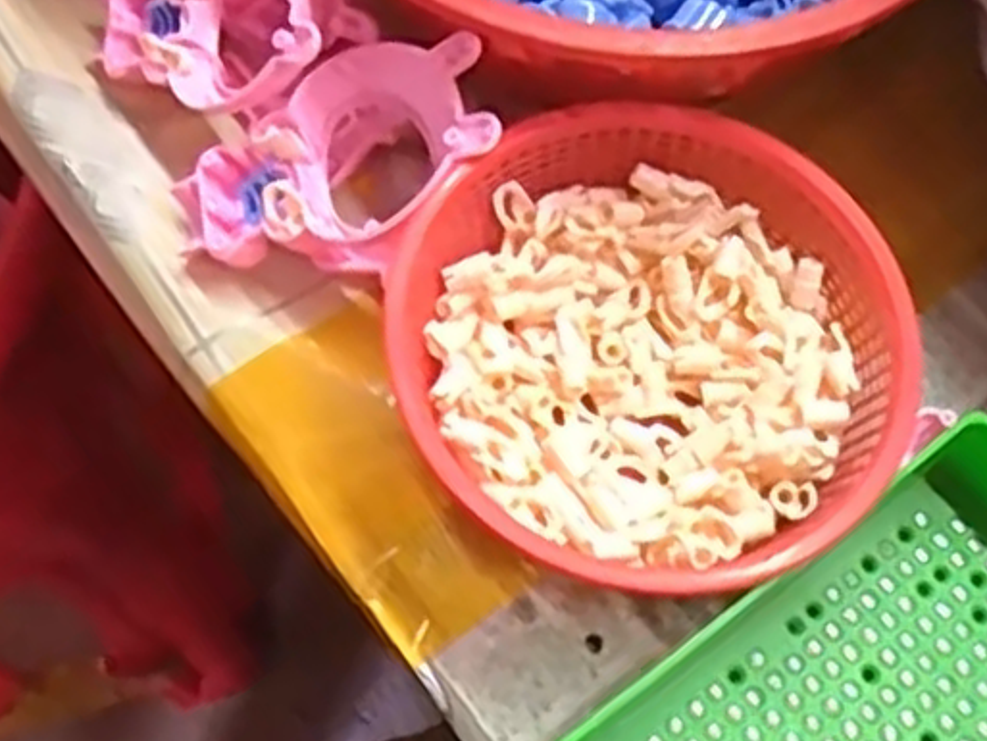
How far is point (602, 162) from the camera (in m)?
0.31
